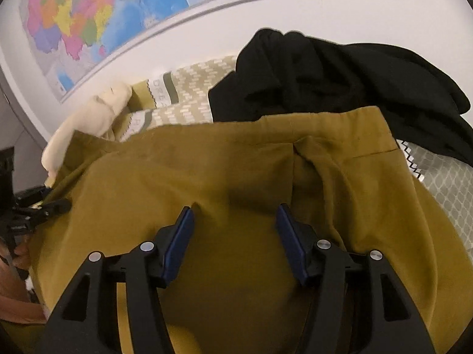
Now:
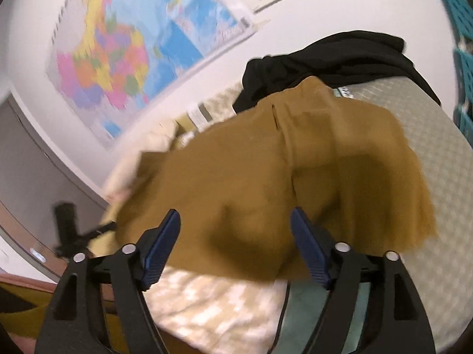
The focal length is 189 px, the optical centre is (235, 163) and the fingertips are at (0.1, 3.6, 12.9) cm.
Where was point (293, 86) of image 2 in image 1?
[338, 110]
